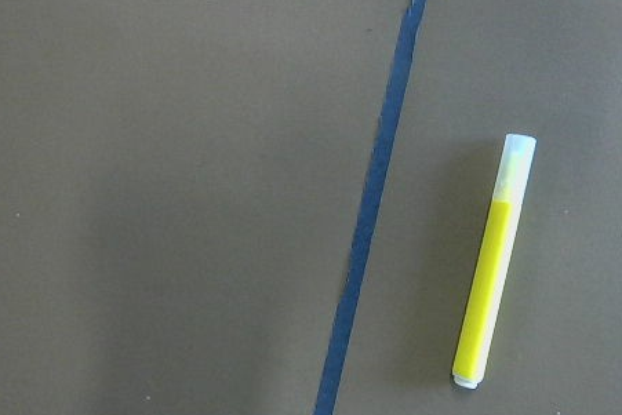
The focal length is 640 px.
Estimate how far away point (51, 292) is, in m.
0.34
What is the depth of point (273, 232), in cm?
34.2
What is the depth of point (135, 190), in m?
0.34
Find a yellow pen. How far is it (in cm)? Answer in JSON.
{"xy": [469, 366], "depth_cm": 32.7}
